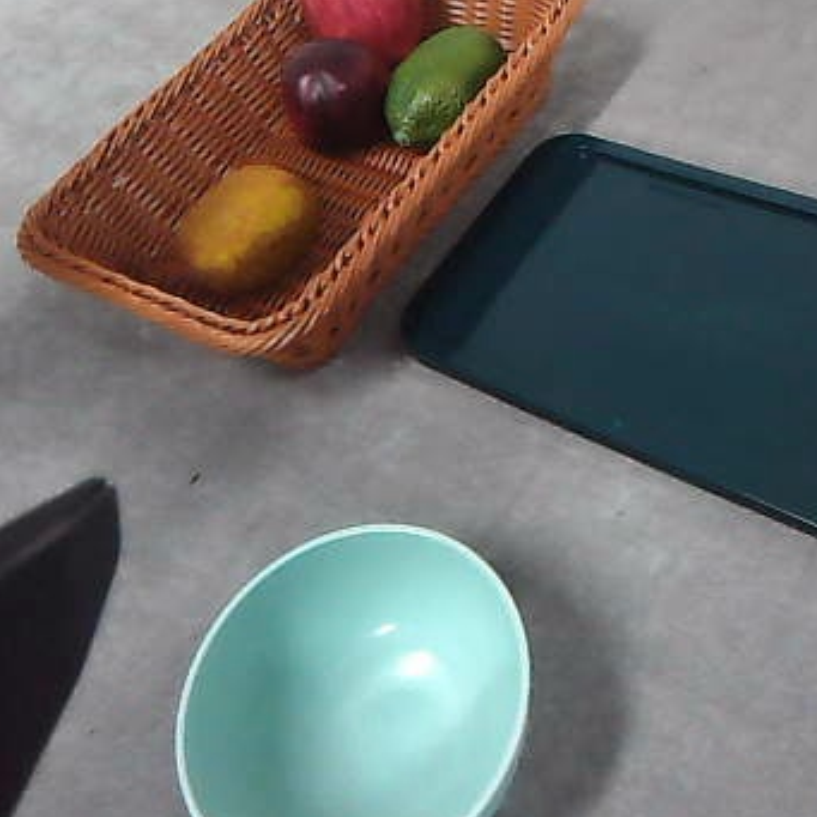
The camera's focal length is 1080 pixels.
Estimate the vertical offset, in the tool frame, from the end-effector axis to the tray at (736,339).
The gripper should go 5.5 inches down.
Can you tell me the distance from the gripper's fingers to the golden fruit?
Roughly 16.7 inches.
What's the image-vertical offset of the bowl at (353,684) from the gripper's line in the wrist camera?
That's 8.9 inches down, gripper frame.
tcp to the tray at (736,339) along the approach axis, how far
13.0 inches ahead.
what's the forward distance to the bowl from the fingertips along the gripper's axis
About 8.5 inches, forward only.
